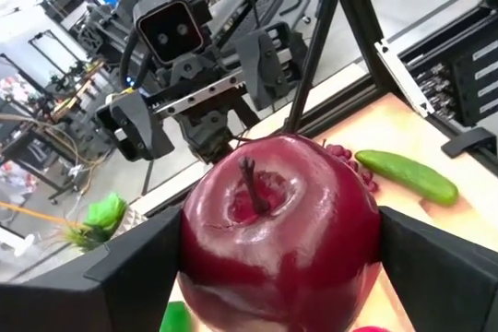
gap fingertips the cucumber at (404, 171): 36 centimeters.
Image vertical correction to aim the gripper at the dark red apple at (281, 219): Up.
